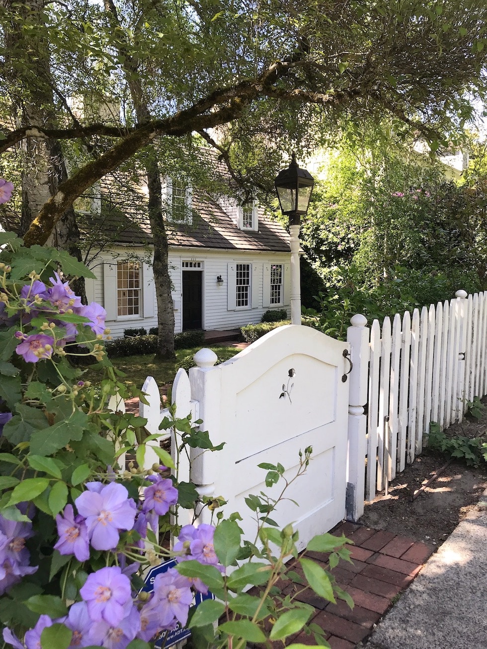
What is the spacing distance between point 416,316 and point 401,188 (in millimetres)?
11364

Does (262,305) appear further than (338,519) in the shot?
Yes

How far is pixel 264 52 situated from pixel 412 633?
5770mm

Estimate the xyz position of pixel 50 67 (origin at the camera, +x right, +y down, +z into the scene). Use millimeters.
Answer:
(-2504, -3344, 6242)

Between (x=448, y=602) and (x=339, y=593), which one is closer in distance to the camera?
(x=339, y=593)

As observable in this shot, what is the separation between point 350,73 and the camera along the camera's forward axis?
16.9ft

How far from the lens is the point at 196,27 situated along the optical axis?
7066mm

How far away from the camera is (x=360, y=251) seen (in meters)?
15.3

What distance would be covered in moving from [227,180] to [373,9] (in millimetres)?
7556

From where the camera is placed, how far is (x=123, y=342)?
551 inches

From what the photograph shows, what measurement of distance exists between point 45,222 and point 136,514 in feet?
15.1

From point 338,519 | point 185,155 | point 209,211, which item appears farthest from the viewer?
point 209,211

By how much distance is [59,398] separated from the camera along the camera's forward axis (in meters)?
1.13

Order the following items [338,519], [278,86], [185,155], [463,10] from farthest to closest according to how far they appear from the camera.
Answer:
1. [185,155]
2. [278,86]
3. [463,10]
4. [338,519]

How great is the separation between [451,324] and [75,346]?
4757mm

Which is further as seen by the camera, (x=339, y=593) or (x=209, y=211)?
(x=209, y=211)

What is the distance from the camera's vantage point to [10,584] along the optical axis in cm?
94

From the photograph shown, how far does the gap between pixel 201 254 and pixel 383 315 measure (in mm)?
14257

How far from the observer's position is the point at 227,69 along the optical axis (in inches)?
234

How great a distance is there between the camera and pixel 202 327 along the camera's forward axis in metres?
18.7

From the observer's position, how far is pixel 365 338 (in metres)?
3.55

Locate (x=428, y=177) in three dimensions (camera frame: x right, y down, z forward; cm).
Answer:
(445, -354, 1153)

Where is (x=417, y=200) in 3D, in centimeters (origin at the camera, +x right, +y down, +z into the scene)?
(363, -259, 999)
